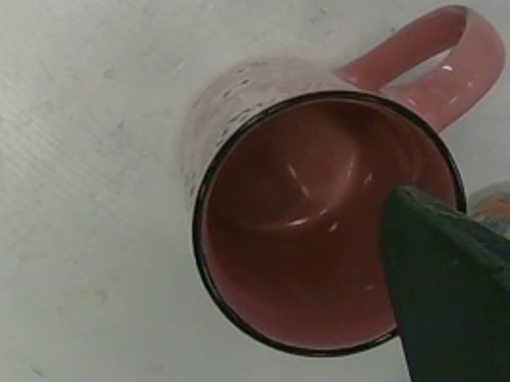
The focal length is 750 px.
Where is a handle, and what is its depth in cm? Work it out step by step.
Location: (451, 86)
Edges: (392, 98), (496, 30)
Apparent size = √((496 − 392)² + (98 − 30)²) = 124 px
True size ≈ 4.2 cm
Distance from the camera = focal length × true size / apparent size = 750 × 4.2 / 124 = 25.4 cm
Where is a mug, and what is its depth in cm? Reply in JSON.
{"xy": [295, 149], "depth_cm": 34.3}
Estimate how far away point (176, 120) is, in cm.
34.4
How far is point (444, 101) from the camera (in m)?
0.235
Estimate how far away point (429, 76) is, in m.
0.237
